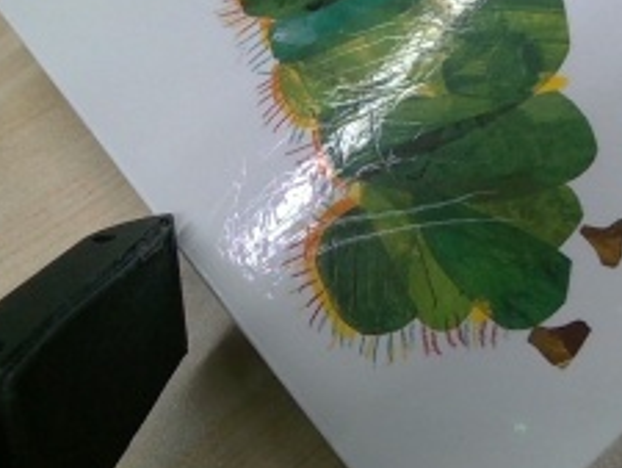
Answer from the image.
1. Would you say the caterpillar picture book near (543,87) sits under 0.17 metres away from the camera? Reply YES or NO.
YES
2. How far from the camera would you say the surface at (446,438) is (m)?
0.07 metres
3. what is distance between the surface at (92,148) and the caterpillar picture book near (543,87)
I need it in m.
0.09 metres
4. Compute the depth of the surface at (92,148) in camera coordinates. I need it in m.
0.13 metres
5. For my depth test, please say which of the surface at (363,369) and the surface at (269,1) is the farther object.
the surface at (269,1)
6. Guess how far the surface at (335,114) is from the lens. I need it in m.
0.09 metres
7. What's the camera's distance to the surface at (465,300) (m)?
0.08 metres
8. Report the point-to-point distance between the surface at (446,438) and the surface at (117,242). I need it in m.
0.05 metres
